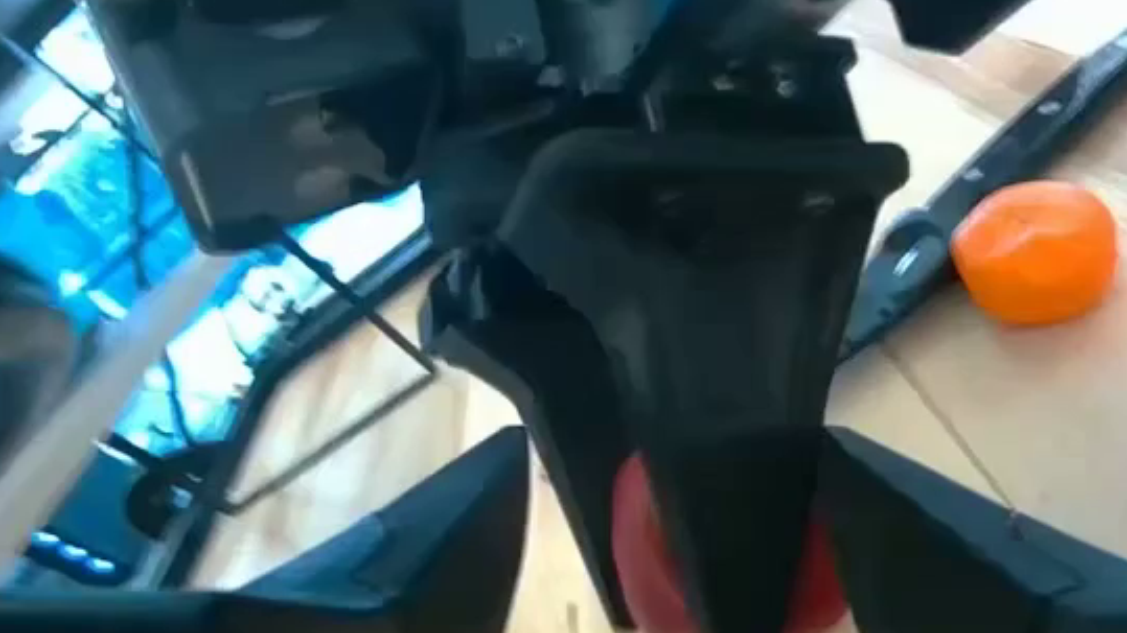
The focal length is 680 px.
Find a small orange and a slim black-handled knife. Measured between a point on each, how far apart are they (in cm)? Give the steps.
Small orange: pixel (1038, 237), depth ≈ 19.0 cm
Slim black-handled knife: pixel (906, 270), depth ≈ 23.2 cm
Difference across the image ≈ 2.0 cm
Depth difference = 23.2 - 19.0 = 4.2 cm
Straight-line distance = sqrt(difference across the image^2 + depth difference^2) = sqrt(2.0^2 + 4.2^2) = 4.7 cm
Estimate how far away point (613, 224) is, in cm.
8.8
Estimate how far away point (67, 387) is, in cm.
27.1
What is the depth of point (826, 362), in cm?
10.0
